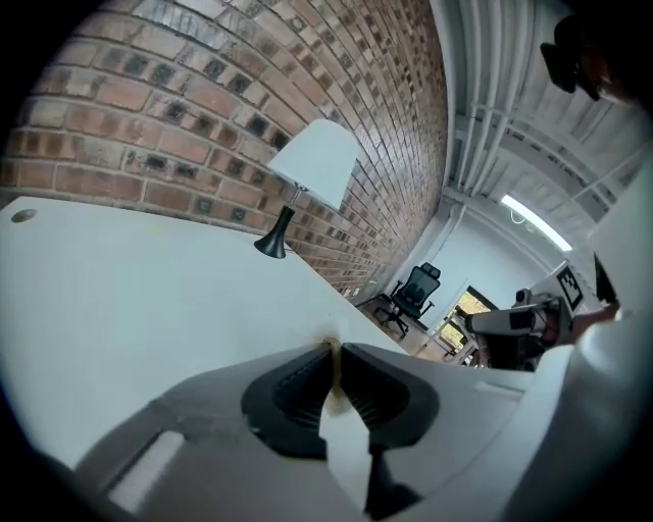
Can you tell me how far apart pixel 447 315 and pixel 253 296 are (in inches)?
142.75

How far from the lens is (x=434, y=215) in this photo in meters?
2.798

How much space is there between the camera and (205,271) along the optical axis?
0.214 metres

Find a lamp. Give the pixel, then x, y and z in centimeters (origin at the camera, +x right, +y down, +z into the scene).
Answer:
[314,168], at (-3.2, -20.4, 28.6)

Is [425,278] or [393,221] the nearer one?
[393,221]

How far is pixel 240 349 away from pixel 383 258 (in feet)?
5.719

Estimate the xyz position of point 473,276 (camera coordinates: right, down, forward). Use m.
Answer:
(2.817, 0.193, 2.383)

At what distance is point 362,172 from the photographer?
65.6 centimetres

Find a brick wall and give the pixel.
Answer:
(203, 82)

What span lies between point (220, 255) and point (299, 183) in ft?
0.714

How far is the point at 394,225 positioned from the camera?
1.384 m

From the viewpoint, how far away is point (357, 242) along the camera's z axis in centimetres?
103.9

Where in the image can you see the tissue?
[335, 345]

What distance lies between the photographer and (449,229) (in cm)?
255.6

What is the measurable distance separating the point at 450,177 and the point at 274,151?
9.693ft

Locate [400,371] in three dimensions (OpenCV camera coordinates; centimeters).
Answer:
(3.4, 5.1, 6.2)

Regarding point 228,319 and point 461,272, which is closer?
point 228,319

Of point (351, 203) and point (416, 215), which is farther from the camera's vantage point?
point (416, 215)

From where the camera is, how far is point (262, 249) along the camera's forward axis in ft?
1.292

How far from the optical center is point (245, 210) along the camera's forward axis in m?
0.409
